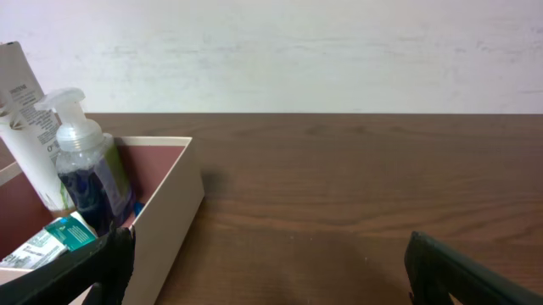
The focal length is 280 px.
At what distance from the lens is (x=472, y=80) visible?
534 millimetres

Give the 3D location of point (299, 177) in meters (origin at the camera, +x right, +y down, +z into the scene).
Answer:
(0.046, 0.039, 0.410)

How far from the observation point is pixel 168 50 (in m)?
0.577

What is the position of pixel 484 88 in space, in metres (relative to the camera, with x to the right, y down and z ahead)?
(0.425, -0.124, 0.538)

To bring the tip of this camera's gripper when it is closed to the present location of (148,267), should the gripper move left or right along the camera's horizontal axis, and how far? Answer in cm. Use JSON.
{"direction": "left", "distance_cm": 10.4}

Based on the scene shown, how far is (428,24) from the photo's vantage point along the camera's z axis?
493mm

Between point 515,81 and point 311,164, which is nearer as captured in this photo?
point 311,164

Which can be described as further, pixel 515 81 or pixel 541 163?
pixel 515 81

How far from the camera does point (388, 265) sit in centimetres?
27.5

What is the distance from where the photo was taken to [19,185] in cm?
30.9

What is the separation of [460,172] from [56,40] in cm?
82.0

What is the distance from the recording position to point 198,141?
519 mm

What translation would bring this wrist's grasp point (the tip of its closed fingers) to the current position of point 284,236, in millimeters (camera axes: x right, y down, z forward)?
(18, 63, 220)

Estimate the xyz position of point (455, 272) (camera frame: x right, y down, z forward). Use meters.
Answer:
(0.048, 0.031, 0.071)

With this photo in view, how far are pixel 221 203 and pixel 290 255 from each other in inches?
4.80

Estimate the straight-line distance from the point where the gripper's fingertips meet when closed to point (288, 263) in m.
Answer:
0.207

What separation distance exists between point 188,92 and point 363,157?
404 mm

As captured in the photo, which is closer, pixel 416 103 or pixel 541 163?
pixel 541 163

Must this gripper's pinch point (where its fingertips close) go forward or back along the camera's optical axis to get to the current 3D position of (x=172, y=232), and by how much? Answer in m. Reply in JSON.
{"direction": "forward", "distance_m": 0.188}

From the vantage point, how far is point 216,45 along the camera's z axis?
55.9 centimetres

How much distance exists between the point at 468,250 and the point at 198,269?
28.2 cm

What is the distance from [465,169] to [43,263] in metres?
0.534

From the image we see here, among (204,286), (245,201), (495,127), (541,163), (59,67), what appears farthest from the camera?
(59,67)

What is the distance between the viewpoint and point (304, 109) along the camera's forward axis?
0.609m

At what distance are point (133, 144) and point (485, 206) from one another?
0.449m

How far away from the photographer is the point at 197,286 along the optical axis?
26.6 cm

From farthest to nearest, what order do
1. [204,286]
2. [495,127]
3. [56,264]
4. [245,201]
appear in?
1. [495,127]
2. [245,201]
3. [204,286]
4. [56,264]
